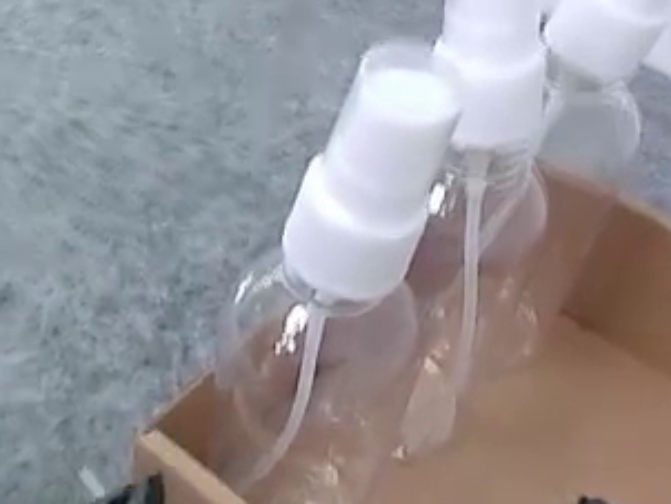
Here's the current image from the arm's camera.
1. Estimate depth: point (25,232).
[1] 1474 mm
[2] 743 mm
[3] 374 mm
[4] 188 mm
[3]
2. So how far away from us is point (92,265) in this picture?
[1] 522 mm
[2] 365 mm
[2]
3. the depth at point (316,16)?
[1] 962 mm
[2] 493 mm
[2]
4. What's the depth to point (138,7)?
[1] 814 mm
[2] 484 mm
[2]
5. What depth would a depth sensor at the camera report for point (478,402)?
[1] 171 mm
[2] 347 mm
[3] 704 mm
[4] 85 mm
[2]
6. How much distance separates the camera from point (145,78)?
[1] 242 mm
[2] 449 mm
[2]
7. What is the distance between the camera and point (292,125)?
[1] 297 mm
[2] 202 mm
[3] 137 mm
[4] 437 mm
[4]
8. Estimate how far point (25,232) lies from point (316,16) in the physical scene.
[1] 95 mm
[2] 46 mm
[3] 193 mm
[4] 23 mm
[3]
